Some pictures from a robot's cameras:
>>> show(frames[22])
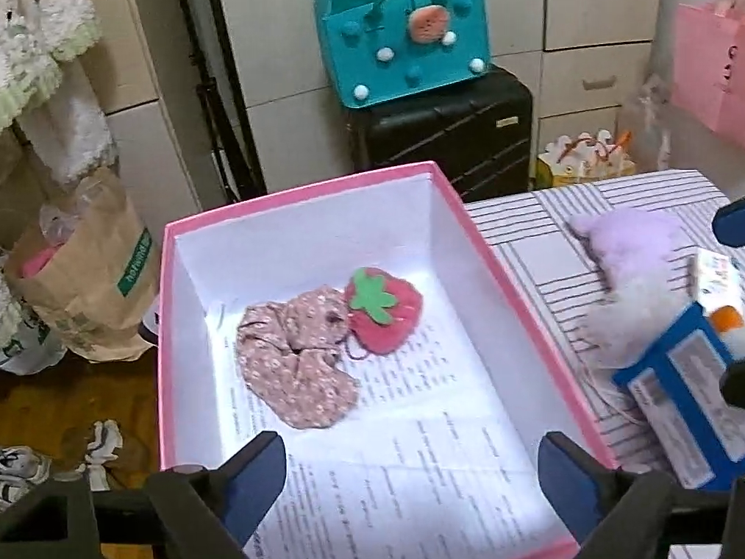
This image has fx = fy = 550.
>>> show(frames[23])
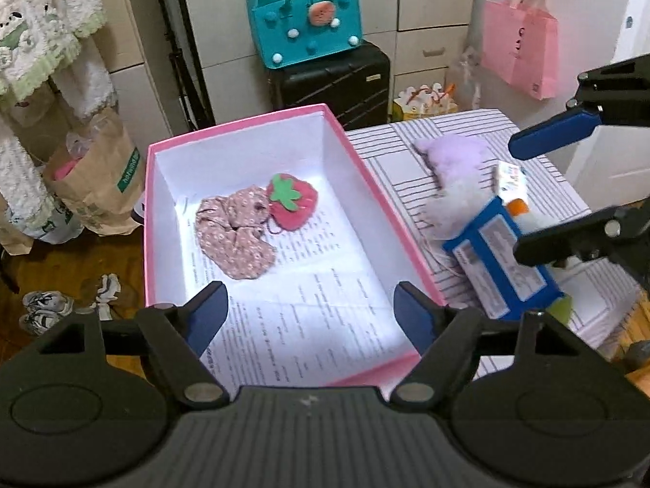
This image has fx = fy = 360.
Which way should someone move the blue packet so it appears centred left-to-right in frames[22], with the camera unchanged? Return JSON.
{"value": "left"}

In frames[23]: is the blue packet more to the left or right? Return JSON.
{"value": "right"}

